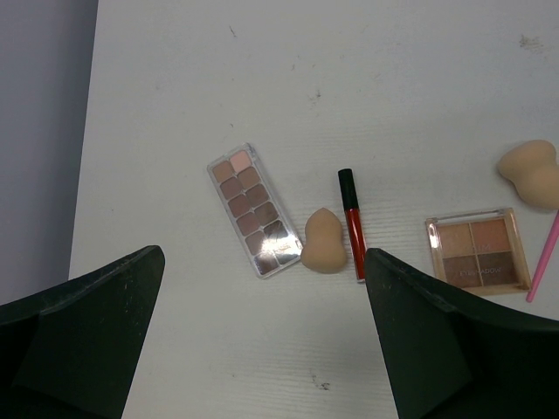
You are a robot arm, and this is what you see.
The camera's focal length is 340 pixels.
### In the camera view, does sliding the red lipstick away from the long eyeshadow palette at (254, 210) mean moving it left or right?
right

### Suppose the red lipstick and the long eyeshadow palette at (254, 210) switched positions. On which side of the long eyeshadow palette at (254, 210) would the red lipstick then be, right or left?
left

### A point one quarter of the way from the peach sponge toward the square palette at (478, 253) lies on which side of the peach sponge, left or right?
right

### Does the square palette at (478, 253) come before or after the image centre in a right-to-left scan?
before

